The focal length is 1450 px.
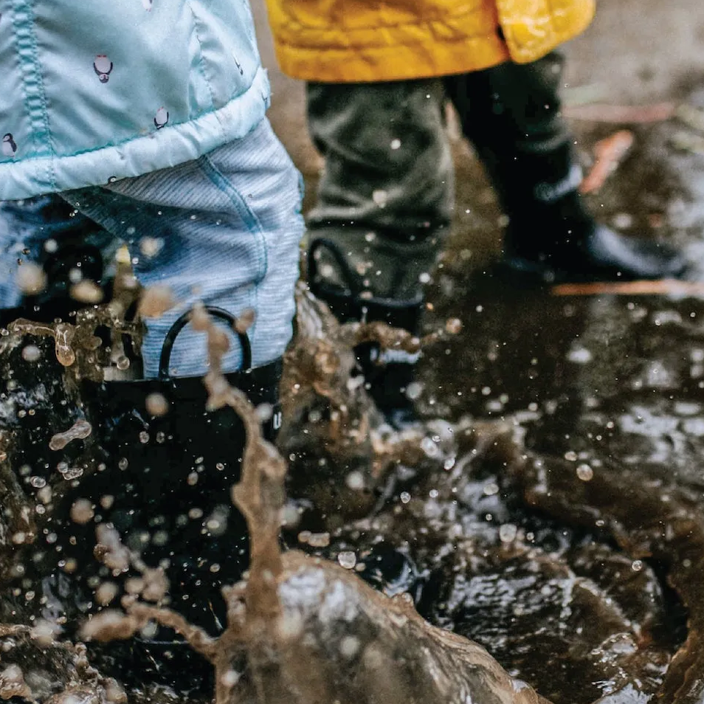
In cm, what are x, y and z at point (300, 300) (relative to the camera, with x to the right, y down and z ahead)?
(-7, -7, 200)

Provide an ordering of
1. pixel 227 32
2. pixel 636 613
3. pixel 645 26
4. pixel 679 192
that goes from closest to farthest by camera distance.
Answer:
1. pixel 227 32
2. pixel 636 613
3. pixel 679 192
4. pixel 645 26

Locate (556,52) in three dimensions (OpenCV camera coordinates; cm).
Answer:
(33, -49, 237)

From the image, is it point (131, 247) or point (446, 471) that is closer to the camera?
point (131, 247)

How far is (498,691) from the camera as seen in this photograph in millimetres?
1517

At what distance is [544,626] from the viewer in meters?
1.83

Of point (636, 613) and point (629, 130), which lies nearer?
point (636, 613)

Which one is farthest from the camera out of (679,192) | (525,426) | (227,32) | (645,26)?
(645,26)

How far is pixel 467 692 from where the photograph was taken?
4.81 feet

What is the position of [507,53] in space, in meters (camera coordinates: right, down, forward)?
(0.22, -0.42, 2.04)

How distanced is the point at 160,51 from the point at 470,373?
1.09 m

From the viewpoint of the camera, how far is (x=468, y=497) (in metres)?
2.05

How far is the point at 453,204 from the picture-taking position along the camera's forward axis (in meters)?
2.48

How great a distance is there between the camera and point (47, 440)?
72.1 inches

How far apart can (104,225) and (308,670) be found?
1.79 ft

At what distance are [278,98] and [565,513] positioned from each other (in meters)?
1.66

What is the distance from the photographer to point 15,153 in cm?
137

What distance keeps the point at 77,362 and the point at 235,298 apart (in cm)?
27

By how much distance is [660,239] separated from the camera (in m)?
2.85

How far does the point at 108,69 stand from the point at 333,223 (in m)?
0.78

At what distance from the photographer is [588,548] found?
6.42ft

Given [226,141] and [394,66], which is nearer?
[226,141]

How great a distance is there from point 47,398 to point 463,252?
42.9 inches
